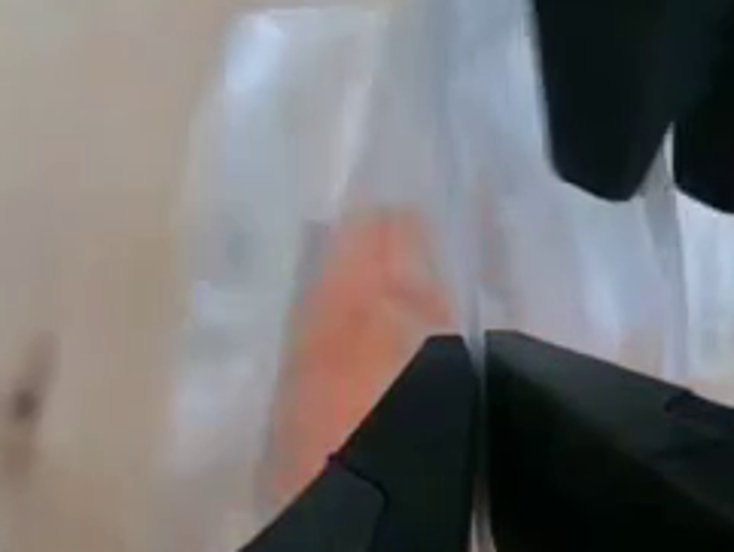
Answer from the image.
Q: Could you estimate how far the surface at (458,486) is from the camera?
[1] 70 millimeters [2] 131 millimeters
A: [1]
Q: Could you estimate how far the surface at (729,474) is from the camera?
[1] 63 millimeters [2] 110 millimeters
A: [1]
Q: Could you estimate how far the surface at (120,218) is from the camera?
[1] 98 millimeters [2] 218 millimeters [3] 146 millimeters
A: [2]
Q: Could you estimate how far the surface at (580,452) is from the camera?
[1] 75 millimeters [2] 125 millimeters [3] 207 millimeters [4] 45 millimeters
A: [1]
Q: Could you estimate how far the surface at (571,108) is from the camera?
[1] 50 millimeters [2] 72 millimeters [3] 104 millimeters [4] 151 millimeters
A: [3]
